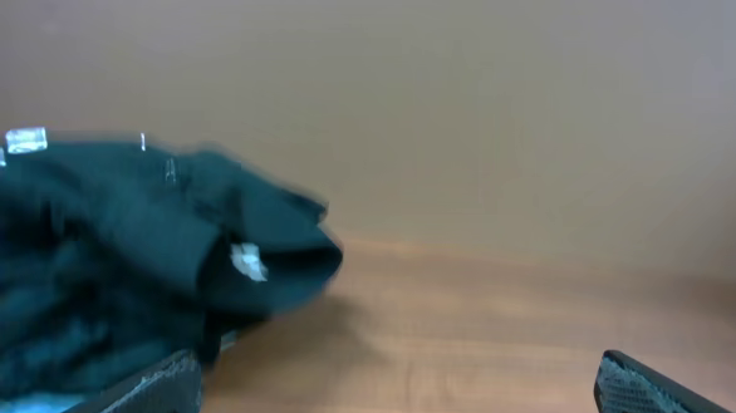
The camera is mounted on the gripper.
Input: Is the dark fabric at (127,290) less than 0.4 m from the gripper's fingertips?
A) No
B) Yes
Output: B
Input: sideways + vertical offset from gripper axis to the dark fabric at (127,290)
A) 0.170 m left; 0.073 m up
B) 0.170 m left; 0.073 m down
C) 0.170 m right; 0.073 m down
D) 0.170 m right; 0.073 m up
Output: B
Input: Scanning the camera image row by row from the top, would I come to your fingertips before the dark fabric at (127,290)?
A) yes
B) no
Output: B
